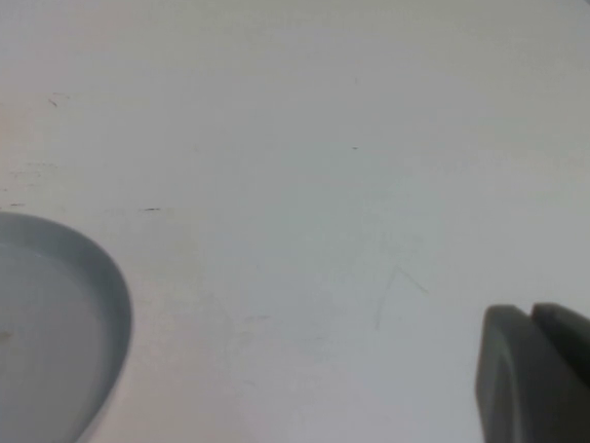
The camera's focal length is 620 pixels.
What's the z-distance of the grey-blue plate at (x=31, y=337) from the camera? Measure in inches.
roughly 11.6 inches
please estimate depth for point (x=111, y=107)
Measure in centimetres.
roughly 46.0 centimetres
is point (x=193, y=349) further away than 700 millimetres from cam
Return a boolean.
false
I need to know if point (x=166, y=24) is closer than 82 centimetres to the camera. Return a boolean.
true
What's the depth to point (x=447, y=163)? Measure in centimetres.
roughly 42.1 centimetres
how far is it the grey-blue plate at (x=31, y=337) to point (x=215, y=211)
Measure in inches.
roughly 5.0 inches
